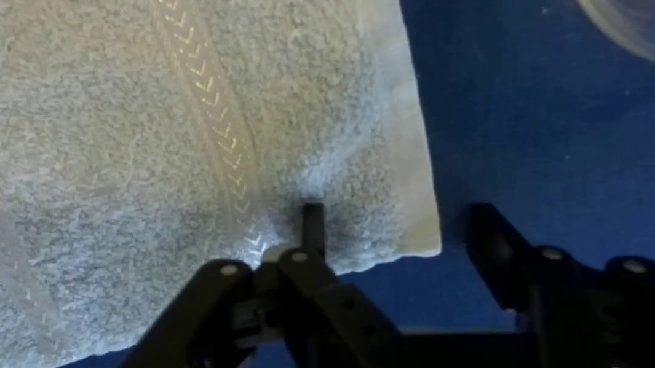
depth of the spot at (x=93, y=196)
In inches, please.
6
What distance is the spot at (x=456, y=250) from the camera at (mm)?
174
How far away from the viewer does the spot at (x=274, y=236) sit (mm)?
168
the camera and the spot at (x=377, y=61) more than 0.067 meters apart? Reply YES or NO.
YES
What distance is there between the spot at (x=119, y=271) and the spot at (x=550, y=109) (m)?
0.17
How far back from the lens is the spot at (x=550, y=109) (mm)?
157
